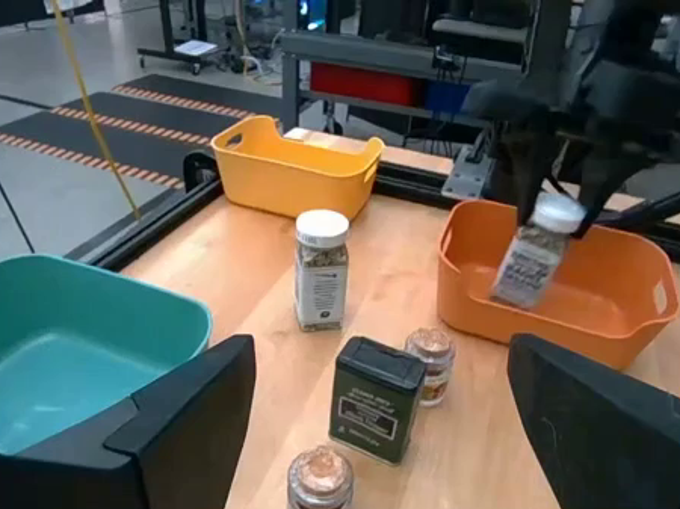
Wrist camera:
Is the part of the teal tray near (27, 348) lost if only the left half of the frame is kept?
No

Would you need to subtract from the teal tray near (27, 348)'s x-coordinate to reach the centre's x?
No

